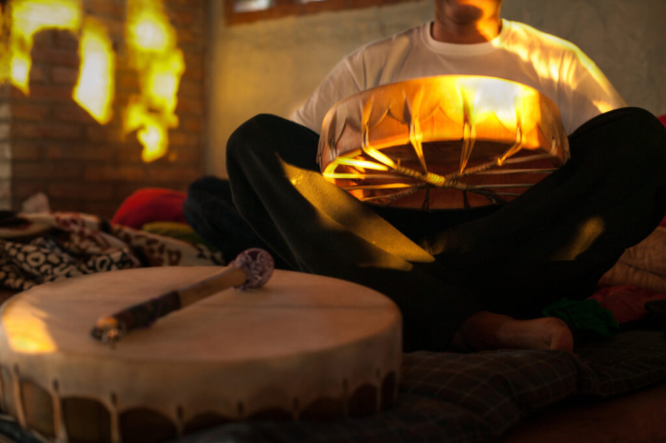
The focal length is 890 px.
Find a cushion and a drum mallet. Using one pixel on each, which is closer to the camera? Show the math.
Cushion: pixel (150, 207), depth ≈ 239.0 cm
Drum mallet: pixel (186, 296), depth ≈ 104.5 cm
Depths: 104.5 < 239.0
Answer: drum mallet
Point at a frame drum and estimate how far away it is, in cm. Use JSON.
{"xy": [441, 141], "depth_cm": 125.1}
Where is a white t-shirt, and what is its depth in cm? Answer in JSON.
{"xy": [472, 59], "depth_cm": 173.8}
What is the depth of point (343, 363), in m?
0.989
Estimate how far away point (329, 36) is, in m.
3.163
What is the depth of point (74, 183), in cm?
323.2
